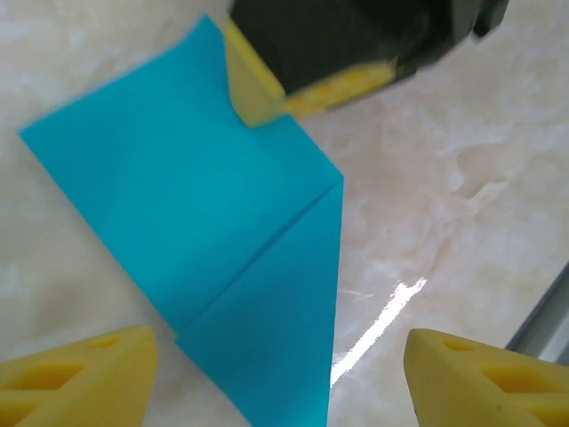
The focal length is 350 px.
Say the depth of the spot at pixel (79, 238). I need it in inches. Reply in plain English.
Measured from the camera, the spot at pixel (79, 238) is 6.1 inches away.
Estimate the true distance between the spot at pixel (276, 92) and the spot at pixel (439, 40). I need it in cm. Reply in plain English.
Measured in 3D, the distance from the spot at pixel (276, 92) to the spot at pixel (439, 40) is 5.2 centimetres.
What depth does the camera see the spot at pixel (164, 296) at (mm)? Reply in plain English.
The camera is separated from the spot at pixel (164, 296) by 148 millimetres.
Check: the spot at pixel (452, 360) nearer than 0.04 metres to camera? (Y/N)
N
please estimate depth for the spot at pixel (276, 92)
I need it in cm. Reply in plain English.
The camera sees the spot at pixel (276, 92) at a depth of 10.9 centimetres.
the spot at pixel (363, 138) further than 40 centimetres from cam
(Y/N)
N
